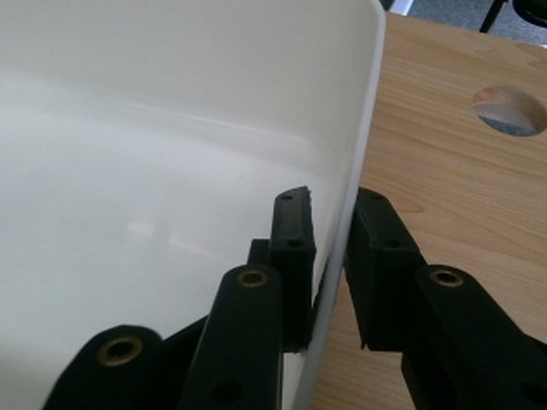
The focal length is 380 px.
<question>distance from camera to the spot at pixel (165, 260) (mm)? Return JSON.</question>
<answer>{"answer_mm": 189}</answer>
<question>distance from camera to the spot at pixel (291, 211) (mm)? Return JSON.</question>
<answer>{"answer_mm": 91}</answer>
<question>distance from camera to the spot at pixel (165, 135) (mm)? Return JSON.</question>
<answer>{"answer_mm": 228}</answer>
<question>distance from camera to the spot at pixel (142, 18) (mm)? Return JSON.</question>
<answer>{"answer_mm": 203}</answer>
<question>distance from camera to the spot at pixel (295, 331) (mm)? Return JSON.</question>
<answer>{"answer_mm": 77}</answer>
